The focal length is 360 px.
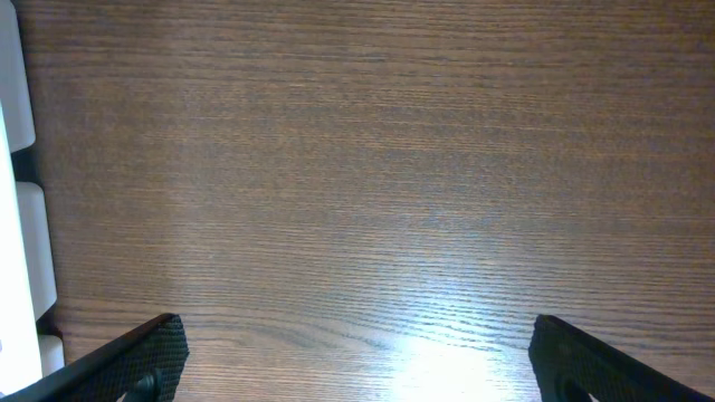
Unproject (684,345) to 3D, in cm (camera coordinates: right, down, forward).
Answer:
(22.5, 10.0, 24.6)

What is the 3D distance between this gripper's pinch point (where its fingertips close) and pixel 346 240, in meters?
0.137

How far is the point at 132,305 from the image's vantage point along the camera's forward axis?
9.50 inches

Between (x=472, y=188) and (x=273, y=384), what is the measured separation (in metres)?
0.191

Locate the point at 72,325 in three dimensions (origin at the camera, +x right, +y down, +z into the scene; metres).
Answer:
(-0.192, 0.086, 0.244)

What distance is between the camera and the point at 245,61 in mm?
209

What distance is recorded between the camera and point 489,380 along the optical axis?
0.251m

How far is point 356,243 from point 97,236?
0.167 metres

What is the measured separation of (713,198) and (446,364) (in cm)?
19.9

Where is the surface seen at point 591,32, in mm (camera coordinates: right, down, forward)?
(136, -95, 205)

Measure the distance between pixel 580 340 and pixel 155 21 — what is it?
244 millimetres

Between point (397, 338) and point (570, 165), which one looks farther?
point (397, 338)

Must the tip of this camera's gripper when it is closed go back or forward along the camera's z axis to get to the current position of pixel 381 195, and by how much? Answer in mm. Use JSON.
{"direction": "forward", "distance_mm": 130}

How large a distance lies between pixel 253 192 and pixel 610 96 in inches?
8.73

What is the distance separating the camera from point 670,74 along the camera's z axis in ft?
0.687

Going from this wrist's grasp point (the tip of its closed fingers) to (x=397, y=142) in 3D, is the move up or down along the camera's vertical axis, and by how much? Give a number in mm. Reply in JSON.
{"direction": "up", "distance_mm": 69}

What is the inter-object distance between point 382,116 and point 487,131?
0.209 ft

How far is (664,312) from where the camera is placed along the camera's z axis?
0.789 feet

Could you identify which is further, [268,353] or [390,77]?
[268,353]

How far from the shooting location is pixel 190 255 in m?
0.234

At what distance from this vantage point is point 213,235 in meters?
0.231

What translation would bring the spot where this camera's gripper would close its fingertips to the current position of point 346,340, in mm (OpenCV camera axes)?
(-5, 60, 150)

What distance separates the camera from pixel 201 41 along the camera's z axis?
0.679ft

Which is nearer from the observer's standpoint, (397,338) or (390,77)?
(390,77)

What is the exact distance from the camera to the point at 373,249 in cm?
23.2
